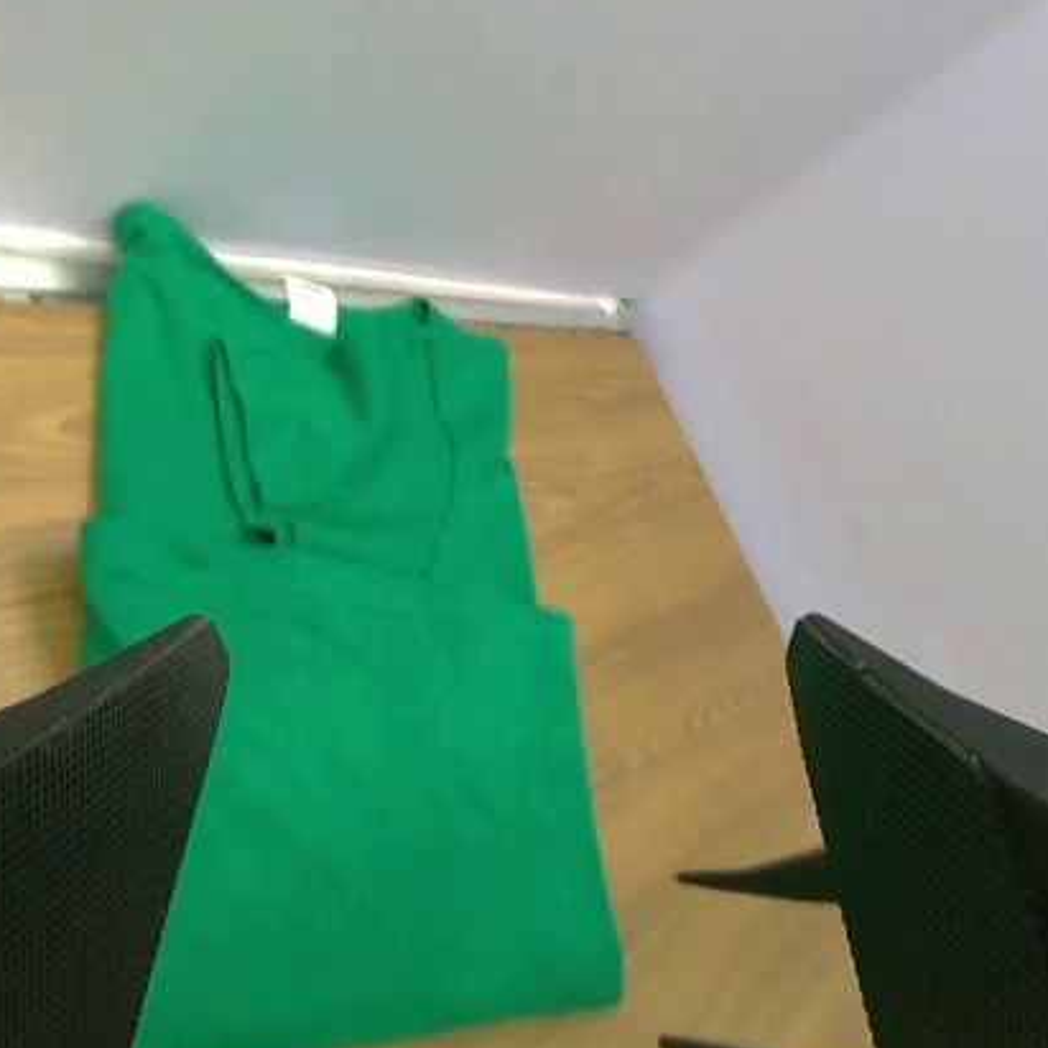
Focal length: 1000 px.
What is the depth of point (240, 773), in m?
0.41
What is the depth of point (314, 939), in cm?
39.7
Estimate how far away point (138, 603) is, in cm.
40.5
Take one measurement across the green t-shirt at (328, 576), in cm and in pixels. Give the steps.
Physical size ≈ 34.7 cm
Opposite edges: (303, 326), (377, 1041)
Size in the image = sqrt((377 - 303)^2 + (1041 - 326)^2) = 719 px
